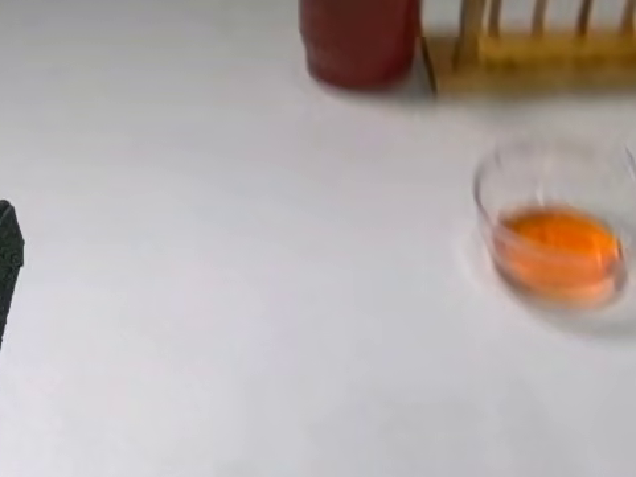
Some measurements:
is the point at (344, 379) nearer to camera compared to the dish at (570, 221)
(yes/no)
yes
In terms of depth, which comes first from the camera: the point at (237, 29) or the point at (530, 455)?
point at (530, 455)
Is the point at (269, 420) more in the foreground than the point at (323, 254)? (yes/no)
yes
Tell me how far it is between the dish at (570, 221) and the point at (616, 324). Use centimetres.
6.8
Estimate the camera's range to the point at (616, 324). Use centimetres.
39.3
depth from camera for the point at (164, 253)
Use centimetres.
43.5
